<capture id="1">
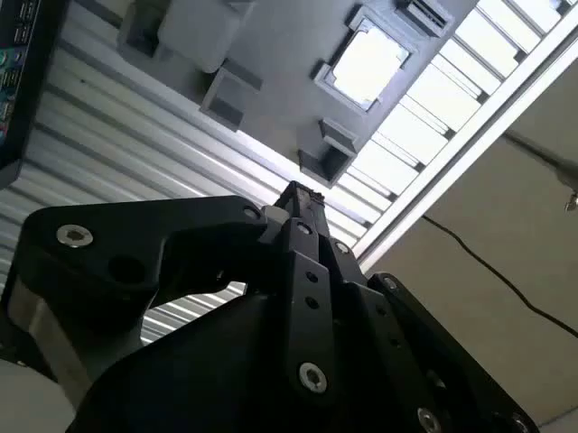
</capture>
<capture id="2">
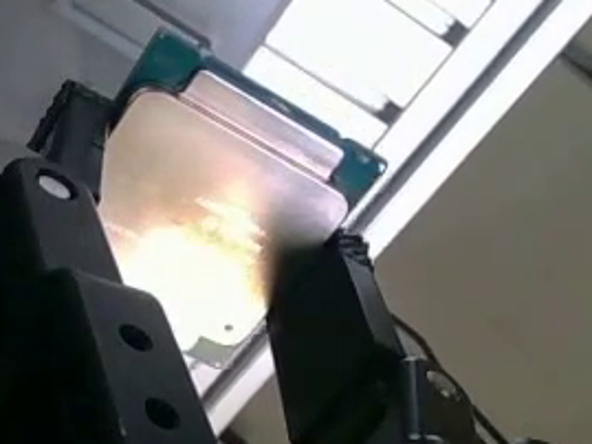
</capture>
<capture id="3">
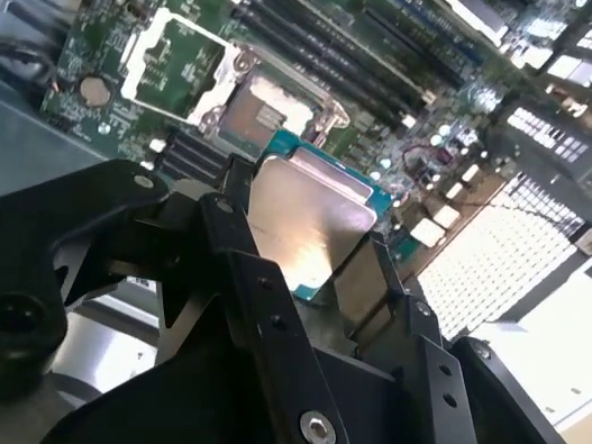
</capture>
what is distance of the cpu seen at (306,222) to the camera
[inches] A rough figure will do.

5 inches

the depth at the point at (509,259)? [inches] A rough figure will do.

11 inches

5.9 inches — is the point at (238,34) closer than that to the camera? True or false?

False

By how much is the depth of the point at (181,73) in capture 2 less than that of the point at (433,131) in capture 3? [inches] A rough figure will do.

8 inches

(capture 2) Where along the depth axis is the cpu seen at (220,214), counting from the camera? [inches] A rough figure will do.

6 inches

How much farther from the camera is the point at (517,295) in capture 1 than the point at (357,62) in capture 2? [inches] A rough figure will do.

48 inches

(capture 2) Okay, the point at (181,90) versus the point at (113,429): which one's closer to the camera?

The point at (113,429)

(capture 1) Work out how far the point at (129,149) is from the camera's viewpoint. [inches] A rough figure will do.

13 inches

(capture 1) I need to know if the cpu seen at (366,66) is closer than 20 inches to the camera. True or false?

True

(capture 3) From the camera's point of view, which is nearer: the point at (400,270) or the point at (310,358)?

The point at (310,358)

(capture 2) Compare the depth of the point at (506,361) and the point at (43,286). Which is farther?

The point at (506,361)

